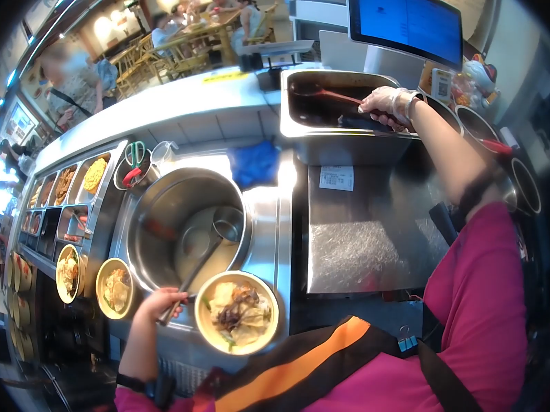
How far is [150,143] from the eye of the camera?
0.71m

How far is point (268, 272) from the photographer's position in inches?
20.32

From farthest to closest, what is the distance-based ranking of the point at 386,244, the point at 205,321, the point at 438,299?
the point at 205,321 → the point at 386,244 → the point at 438,299

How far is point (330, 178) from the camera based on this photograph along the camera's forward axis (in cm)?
47.2

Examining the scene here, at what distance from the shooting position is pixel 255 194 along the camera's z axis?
60.5cm

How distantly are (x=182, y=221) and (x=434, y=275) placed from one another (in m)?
0.86

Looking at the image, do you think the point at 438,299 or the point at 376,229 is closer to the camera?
the point at 438,299

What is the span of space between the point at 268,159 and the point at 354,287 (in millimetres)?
434

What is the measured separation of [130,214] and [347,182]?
2.379 ft

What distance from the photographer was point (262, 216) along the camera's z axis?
574 mm

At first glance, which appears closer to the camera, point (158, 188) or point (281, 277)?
point (281, 277)

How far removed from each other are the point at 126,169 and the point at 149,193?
0.14m

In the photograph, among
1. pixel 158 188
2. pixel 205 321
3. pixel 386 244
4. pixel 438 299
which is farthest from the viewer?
pixel 158 188

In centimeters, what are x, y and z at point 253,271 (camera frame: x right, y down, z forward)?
(-5.4, 16.9, 52.2)

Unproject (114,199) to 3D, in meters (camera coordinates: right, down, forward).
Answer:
(-0.626, -0.033, 0.645)

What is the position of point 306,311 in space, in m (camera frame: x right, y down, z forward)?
(0.174, 0.586, 1.066)

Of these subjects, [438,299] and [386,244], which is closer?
[438,299]

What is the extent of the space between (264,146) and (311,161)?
0.761 feet

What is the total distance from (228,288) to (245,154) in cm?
40.9

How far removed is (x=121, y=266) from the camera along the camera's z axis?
0.53 metres

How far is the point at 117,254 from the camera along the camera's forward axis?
22.51 inches

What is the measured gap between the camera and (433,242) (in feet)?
1.24

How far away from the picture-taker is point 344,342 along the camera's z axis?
0.23 metres
